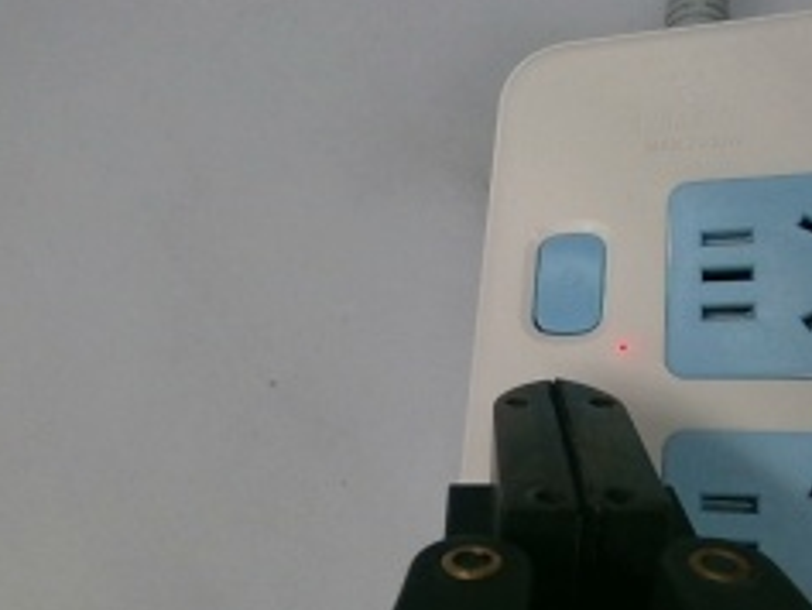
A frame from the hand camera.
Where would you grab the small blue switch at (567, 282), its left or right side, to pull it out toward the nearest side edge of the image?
Right.
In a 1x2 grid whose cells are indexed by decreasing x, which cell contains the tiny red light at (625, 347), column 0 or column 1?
Column 0.
